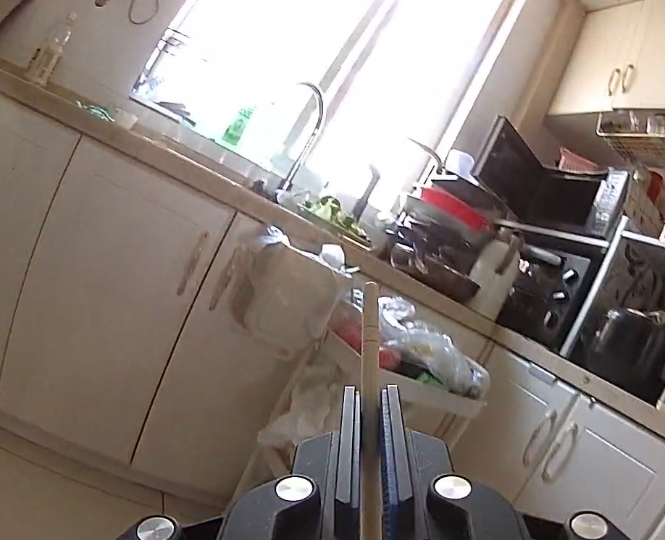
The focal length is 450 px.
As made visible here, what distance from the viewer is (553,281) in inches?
48.74

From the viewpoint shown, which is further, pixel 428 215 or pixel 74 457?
pixel 428 215

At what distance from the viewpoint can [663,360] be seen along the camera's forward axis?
89.9 centimetres

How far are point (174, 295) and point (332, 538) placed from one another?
35.04 inches

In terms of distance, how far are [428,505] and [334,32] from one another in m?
1.700

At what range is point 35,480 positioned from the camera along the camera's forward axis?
77.2 centimetres

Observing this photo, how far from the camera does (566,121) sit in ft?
5.075

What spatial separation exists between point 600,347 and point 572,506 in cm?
45.9

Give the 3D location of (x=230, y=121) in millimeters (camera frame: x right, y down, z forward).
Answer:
(-344, -495, 1411)

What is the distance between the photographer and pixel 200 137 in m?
1.354

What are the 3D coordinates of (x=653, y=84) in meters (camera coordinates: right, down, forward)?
(1.074, -0.652, 1.133)

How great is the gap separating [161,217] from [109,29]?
82.9 centimetres

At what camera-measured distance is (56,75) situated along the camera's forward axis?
112.2cm

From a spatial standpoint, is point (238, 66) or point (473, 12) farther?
point (473, 12)

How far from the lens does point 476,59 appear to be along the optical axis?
168.1cm

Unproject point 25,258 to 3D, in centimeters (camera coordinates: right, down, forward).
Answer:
(-65.0, -3.0, 78.1)

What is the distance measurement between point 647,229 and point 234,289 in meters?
1.329

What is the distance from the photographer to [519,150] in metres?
1.451

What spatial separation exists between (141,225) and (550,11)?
1931 mm

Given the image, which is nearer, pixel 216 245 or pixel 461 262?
pixel 216 245

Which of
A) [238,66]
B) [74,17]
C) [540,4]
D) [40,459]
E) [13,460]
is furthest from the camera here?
[540,4]

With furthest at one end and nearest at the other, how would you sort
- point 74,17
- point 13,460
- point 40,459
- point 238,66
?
point 238,66 → point 74,17 → point 40,459 → point 13,460

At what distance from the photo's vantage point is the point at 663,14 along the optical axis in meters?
1.149
